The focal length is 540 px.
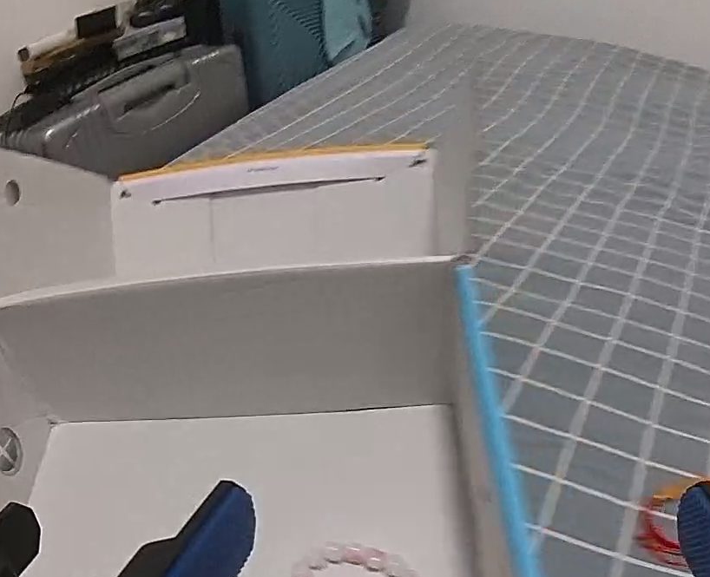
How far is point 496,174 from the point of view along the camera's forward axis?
0.666 m

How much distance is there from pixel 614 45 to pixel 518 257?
2.696 feet

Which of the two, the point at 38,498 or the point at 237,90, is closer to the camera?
the point at 38,498

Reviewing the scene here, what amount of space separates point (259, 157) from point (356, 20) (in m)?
0.798

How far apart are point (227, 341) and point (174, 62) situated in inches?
29.87

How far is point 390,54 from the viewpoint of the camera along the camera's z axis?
1090mm

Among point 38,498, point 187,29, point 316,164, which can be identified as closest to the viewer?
point 38,498

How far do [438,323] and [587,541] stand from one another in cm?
15.7

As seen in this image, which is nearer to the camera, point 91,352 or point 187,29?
point 91,352

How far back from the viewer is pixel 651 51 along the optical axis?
968 millimetres

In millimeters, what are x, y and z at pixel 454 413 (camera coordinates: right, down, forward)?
(66, 84, 350)

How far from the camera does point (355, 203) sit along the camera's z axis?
519 millimetres

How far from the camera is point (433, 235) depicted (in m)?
0.510

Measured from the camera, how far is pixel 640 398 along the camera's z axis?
13.41 inches

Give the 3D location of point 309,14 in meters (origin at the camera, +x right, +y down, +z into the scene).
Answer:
(-0.123, -0.585, 1.042)

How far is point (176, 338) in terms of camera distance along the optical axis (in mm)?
326

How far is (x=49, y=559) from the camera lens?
291 millimetres

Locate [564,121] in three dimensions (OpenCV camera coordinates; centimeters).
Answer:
(33.4, -28.6, 81.0)

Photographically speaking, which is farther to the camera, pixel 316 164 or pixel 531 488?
pixel 316 164

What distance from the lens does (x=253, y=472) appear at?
0.333 meters

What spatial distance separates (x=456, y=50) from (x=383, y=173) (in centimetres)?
70.3

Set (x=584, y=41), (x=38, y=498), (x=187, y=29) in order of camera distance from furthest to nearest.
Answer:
(x=584, y=41), (x=187, y=29), (x=38, y=498)

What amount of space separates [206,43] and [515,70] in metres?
0.625
